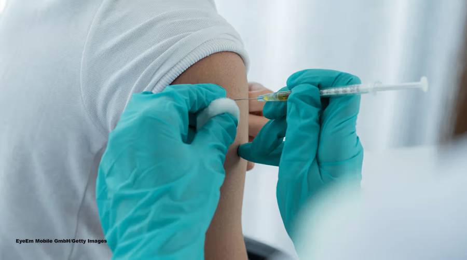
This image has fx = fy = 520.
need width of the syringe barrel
Side to side, the width of the syringe barrel is about 0.006 meters.
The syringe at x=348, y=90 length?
A ruler laid along the syringe at x=348, y=90 would read about 0.139 meters.
